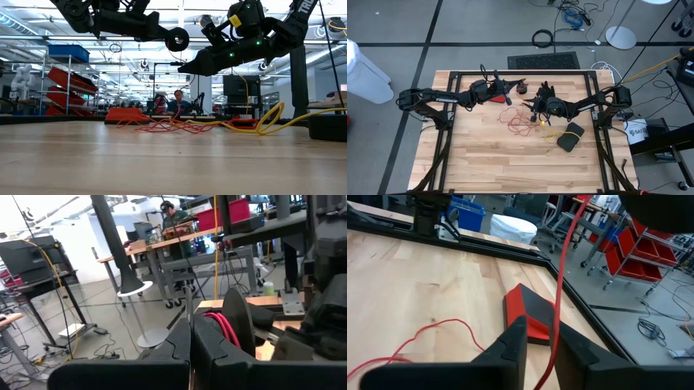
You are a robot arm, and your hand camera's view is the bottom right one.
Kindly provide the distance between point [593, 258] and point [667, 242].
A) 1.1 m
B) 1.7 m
A
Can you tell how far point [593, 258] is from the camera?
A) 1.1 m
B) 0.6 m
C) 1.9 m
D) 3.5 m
D
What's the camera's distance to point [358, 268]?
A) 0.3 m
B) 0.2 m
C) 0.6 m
A
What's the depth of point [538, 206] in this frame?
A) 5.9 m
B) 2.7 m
B
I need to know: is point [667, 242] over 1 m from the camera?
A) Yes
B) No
A
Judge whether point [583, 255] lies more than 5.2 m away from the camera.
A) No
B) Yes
A
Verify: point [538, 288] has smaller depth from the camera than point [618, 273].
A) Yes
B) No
A
